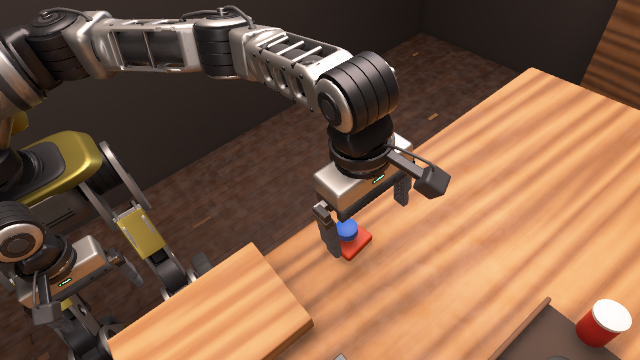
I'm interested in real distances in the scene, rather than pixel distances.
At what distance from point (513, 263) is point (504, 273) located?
0.024 metres

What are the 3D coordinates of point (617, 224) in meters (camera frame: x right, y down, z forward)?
(0.469, 0.070, 0.600)

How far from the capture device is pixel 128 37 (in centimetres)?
57.9

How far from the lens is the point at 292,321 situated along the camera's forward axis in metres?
0.535

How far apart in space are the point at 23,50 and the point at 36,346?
4.335 feet

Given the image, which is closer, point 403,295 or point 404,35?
point 403,295

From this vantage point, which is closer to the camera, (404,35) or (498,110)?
(498,110)

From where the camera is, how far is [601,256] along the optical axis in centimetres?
57.0

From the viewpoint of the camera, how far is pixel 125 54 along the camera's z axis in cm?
59.2

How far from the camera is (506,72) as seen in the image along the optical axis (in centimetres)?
213.3

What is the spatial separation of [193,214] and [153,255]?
2.609 feet

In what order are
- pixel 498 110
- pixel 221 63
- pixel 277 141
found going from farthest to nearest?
pixel 277 141
pixel 498 110
pixel 221 63

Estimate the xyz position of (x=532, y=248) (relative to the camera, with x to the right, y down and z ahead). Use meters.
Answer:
(0.330, 0.106, 0.592)

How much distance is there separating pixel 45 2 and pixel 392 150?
56.02 inches

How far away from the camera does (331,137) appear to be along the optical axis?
0.384 meters

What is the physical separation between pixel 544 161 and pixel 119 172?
92.1cm

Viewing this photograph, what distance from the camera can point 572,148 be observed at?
71.2 cm

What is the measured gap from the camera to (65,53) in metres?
0.601

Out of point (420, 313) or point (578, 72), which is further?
point (578, 72)

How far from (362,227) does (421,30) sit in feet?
7.321

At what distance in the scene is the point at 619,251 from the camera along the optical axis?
57.1 cm

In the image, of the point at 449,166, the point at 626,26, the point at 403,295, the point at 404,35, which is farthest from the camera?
the point at 404,35

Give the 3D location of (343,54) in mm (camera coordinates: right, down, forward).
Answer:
(23, -124, 375)
